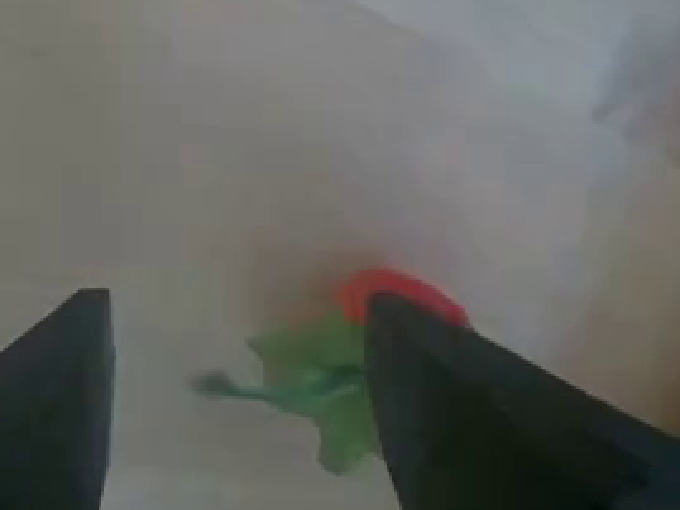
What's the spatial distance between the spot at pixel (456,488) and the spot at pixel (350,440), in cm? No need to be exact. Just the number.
5
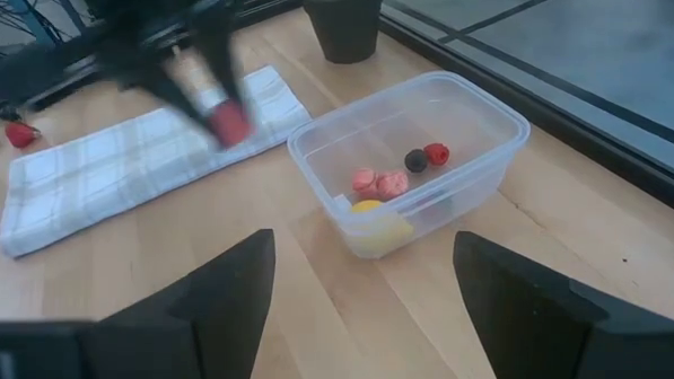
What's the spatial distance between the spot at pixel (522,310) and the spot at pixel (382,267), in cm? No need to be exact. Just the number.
24
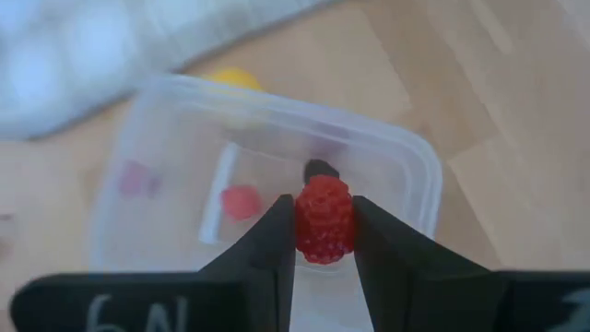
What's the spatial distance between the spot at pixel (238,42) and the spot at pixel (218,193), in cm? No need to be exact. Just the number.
13
